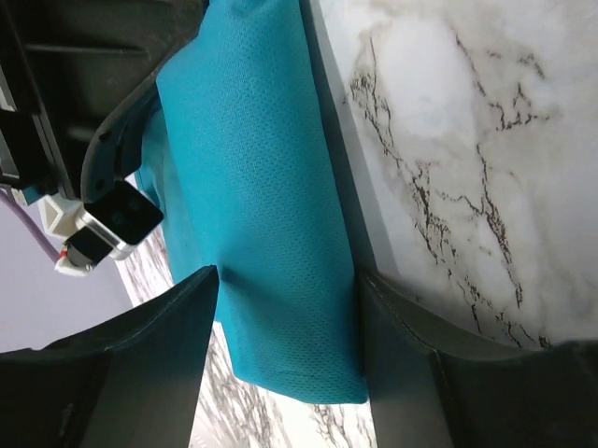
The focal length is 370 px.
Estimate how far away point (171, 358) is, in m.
0.092
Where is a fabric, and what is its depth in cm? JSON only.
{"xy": [241, 184], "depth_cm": 13.7}
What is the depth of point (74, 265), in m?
0.234
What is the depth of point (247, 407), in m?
0.341
